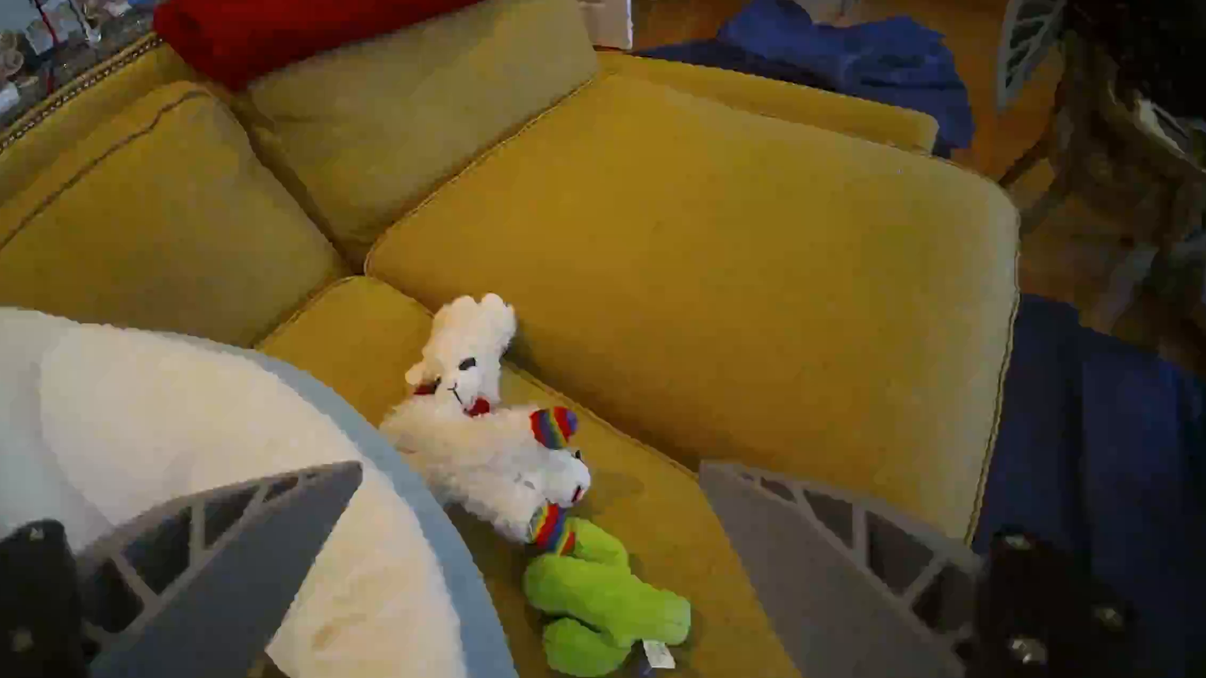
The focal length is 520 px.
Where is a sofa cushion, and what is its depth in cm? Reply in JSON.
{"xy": [156, 222], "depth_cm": 50.3}
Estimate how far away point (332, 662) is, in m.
0.176
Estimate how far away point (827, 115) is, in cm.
76.8
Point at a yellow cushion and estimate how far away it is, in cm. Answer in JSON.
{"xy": [786, 296], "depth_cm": 48.9}
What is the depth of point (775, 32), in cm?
235.1
